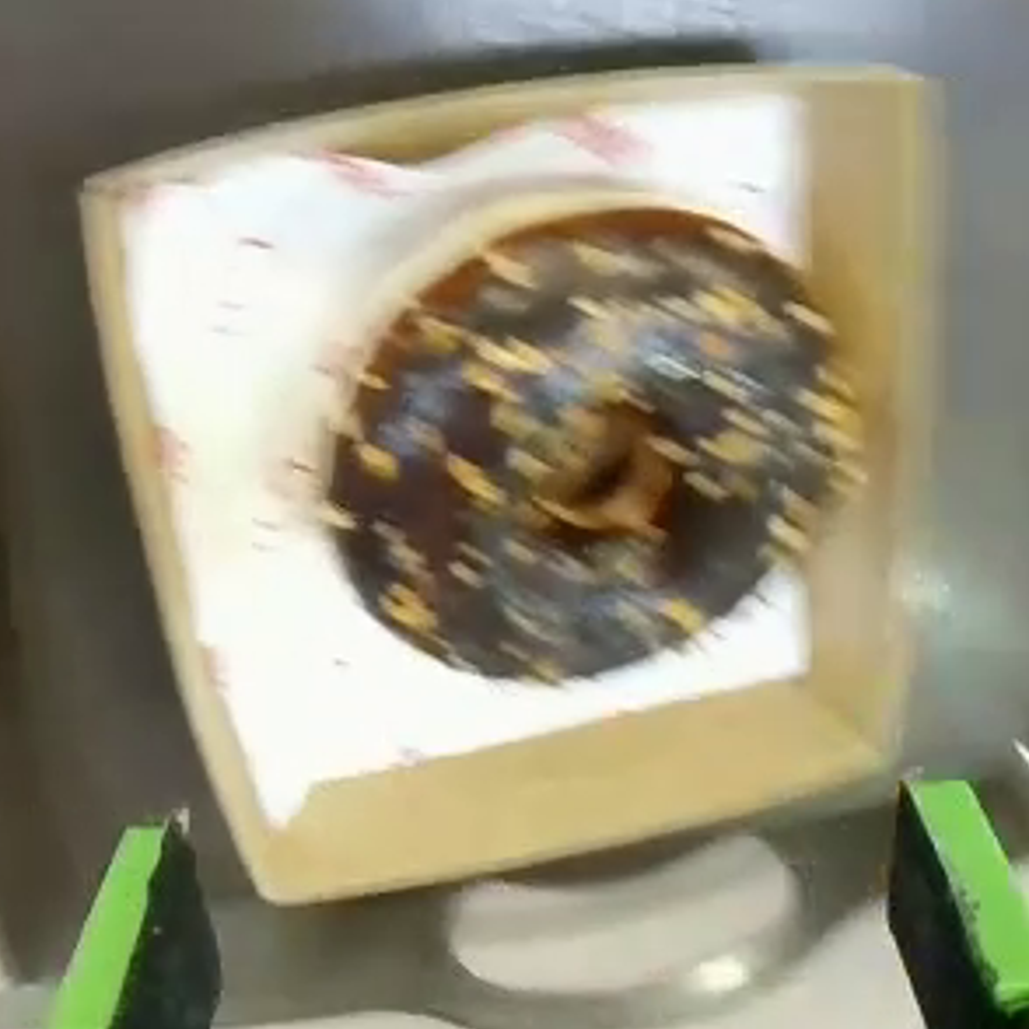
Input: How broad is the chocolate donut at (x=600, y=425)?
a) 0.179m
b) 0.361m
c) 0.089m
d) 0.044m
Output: c) 0.089m
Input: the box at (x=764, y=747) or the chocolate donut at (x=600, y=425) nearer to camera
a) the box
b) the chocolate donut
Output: b) the chocolate donut
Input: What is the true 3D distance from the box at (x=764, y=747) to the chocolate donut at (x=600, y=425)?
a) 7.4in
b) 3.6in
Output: b) 3.6in
